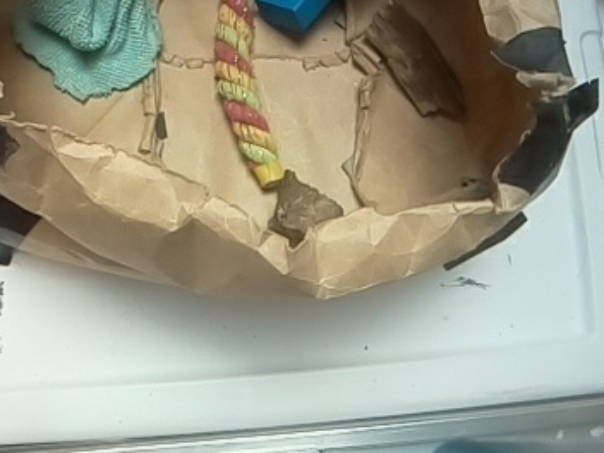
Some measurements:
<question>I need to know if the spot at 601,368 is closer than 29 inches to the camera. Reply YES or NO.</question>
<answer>YES</answer>
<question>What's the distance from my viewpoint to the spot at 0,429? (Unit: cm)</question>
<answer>about 24 centimetres</answer>
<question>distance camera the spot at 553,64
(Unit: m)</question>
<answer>about 0.20 metres</answer>
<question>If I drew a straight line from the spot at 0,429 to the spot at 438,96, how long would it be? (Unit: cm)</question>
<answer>about 27 centimetres</answer>
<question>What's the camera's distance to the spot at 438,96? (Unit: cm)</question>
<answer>about 30 centimetres</answer>
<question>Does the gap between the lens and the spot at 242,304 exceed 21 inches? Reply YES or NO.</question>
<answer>NO</answer>
